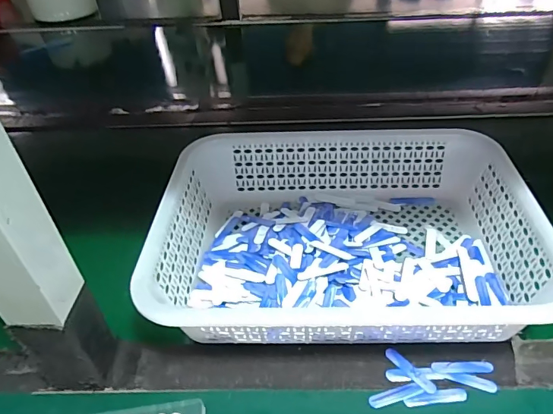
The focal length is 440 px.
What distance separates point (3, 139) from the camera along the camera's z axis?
0.26 meters

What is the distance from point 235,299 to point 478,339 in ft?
0.74

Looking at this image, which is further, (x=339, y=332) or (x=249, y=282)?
(x=249, y=282)

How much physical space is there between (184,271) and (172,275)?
1.09 inches

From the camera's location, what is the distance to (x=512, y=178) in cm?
43.1

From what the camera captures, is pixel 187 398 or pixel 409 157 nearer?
pixel 187 398

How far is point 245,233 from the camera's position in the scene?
1.651 feet

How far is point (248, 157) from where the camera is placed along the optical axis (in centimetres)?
53.5

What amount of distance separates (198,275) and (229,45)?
862 millimetres

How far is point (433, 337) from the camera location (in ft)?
1.21

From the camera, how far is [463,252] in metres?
0.46

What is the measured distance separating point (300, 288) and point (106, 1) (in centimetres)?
189.1

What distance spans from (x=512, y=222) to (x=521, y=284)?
0.206 ft

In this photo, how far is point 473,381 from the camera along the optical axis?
35.2 centimetres

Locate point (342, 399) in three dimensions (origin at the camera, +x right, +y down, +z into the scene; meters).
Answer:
(0.053, 0.156, 0.352)

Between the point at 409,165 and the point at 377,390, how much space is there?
0.906ft

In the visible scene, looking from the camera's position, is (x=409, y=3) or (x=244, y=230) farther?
(x=409, y=3)

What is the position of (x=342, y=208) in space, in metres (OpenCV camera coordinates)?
(0.081, 0.001, 0.529)

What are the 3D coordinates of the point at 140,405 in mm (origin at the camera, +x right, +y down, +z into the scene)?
(-108, 158, 356)

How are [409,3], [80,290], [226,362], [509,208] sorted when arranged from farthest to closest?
[409,3]
[509,208]
[226,362]
[80,290]

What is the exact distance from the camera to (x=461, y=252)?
45.9 cm

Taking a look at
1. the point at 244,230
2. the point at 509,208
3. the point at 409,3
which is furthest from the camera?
the point at 409,3

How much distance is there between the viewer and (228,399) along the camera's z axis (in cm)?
35.4
